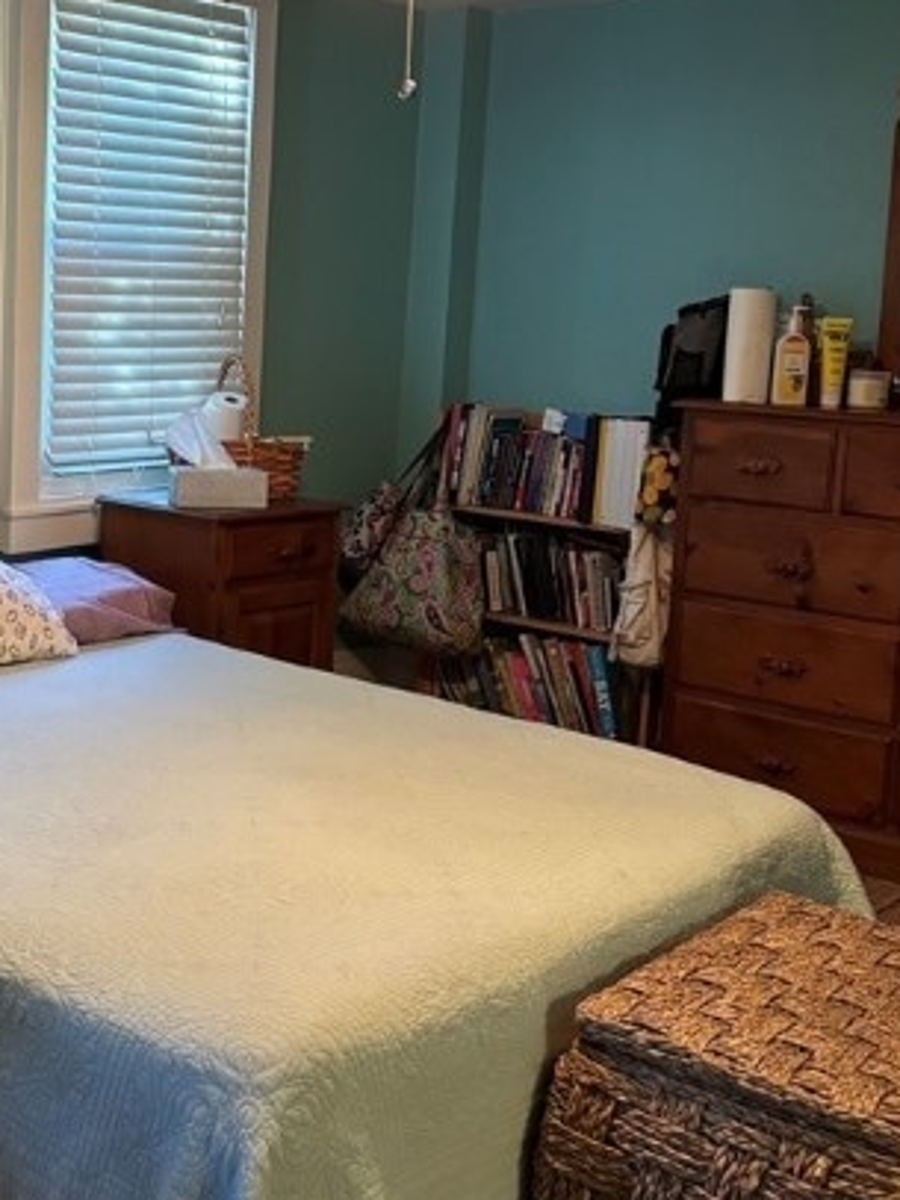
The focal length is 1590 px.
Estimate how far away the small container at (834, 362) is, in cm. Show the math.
Opposite edges: (834, 315), (830, 411)
Real size ~ 24.2 cm
Apparent size = sqrt((834 - 830)**2 + (411 - 315)**2) = 96 px
Distance = focal length * real size / apparent size = 1590 * 24.2 / 96 = 400.8 cm
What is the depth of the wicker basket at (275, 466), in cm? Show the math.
Opposite edges: (228, 446), (311, 446)
Real size ~ 22.4 cm
Apparent size = 311 - 228 = 83 px
Distance = focal length * real size / apparent size = 1590 * 22.4 / 83 = 429.1 cm
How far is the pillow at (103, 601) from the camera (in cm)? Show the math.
Opposite edges: (17, 565), (172, 627)
Real size ~ 40.1 cm
Apparent size = sqrt((172 - 17)**2 + (627 - 565)**2) = 167 px
Distance = focal length * real size / apparent size = 1590 * 40.1 / 167 = 381.8 cm
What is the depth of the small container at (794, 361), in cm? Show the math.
Opposite edges: (798, 302), (788, 408)
Real size ~ 27.2 cm
Apparent size = sqrt((798 - 788)**2 + (408 - 302)**2) = 106 px
Distance = focal length * real size / apparent size = 1590 * 27.2 / 106 = 408.0 cm
